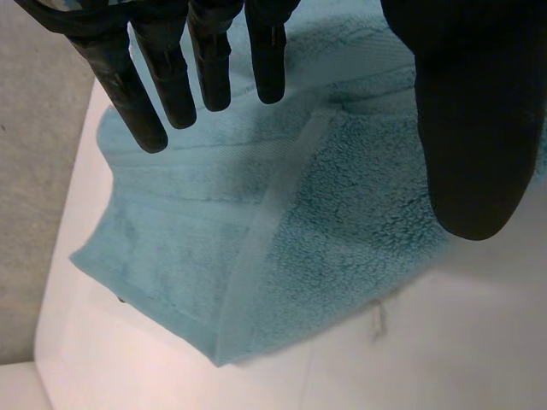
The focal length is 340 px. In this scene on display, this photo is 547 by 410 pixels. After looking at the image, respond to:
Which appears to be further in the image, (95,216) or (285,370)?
(95,216)

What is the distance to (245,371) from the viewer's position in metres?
0.204

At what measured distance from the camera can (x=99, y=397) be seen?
343mm

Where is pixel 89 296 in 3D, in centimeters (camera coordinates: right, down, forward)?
(-22.8, 11.0, 41.1)

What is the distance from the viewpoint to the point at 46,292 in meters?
0.544

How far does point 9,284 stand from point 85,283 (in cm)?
19.4

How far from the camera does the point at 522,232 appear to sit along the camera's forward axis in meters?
0.119

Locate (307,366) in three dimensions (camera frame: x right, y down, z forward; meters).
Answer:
(0.017, 0.083, 0.173)

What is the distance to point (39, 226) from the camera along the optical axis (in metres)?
0.537

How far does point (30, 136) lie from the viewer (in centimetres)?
51.5

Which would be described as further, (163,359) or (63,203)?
(63,203)

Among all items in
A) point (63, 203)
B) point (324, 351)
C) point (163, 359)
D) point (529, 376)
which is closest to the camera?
point (529, 376)

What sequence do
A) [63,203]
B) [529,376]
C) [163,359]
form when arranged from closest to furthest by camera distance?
[529,376] < [163,359] < [63,203]

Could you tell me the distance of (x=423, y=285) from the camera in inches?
5.45

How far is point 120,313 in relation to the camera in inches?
13.42

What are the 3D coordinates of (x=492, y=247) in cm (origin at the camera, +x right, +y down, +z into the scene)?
(8.1, 1.5, 12.4)

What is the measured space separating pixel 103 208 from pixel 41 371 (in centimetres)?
27.7

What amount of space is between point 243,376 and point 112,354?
8.03 inches

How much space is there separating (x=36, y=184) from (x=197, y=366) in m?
0.459

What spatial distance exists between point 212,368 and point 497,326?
17.5cm

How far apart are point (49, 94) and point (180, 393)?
1.674ft

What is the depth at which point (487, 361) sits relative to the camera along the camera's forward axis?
12.0 cm

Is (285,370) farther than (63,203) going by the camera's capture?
No
